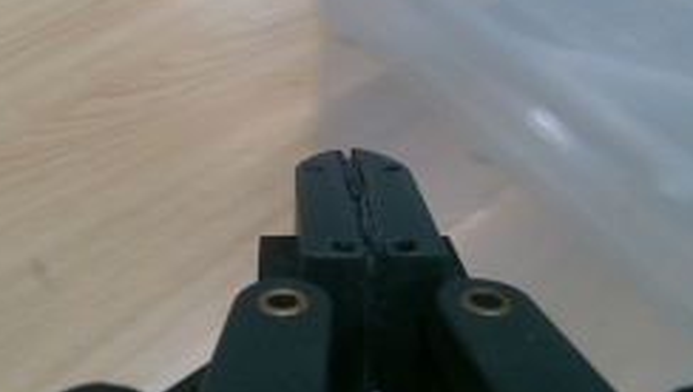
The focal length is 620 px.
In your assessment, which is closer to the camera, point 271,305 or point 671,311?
point 271,305

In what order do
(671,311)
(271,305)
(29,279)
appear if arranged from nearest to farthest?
(271,305) < (29,279) < (671,311)

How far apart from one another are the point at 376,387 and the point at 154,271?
178 mm

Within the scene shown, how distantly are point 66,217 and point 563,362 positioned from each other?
23.1 centimetres

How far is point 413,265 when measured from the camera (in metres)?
0.082

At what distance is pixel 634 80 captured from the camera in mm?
322

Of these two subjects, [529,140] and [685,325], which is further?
[529,140]

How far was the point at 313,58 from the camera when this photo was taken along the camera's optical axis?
0.309 meters

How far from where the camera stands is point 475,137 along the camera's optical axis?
0.295m

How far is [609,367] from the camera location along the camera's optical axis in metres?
0.246

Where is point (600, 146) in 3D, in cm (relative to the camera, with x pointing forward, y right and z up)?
(29.9, 11.7, 2.4)

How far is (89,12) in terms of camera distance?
1.007ft

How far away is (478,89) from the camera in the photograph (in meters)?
0.310

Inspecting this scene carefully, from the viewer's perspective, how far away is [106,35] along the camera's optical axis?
11.83 inches

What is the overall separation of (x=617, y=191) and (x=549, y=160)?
1.24 inches

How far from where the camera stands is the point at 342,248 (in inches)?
3.33

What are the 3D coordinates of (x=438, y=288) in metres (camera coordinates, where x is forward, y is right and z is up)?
(0.083, 0.012, -0.012)

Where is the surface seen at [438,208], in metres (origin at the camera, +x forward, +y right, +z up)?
(0.273, 0.039, -0.005)

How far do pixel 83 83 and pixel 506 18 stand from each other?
0.223m

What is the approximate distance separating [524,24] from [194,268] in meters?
0.217

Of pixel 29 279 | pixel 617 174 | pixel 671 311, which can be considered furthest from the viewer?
pixel 617 174

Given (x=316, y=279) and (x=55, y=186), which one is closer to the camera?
(x=316, y=279)
